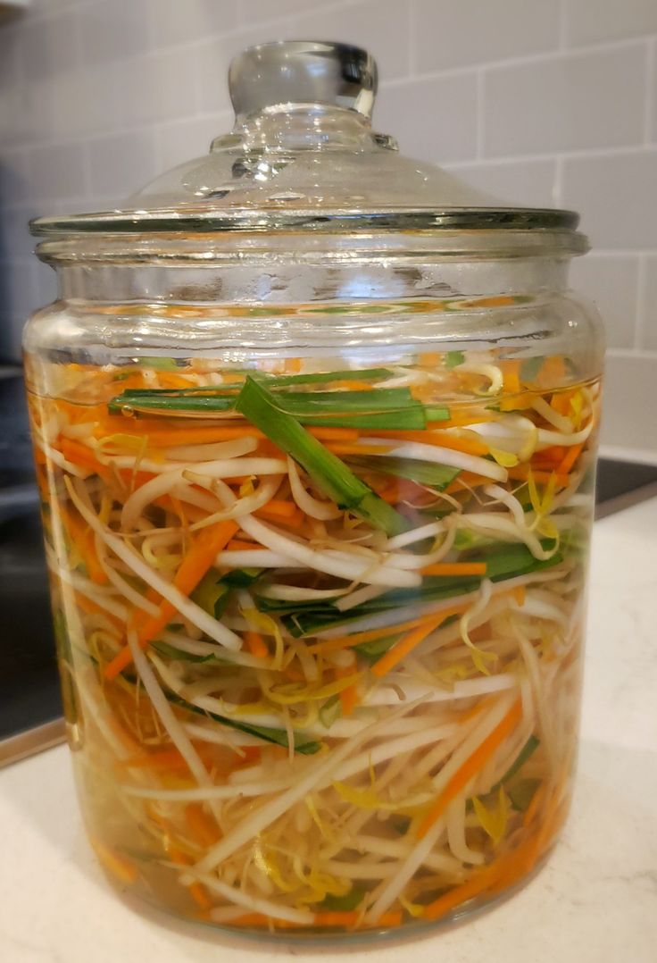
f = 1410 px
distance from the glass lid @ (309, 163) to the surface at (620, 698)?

25.2 centimetres

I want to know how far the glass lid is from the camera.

43.7 centimetres

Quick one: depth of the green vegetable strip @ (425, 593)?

38.6 centimetres

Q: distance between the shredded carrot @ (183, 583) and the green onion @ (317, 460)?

5.2 centimetres

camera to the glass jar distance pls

37.5 centimetres

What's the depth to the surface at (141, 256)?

39.4 centimetres

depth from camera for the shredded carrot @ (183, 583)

38.3 centimetres

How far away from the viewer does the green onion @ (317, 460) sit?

36.8 centimetres

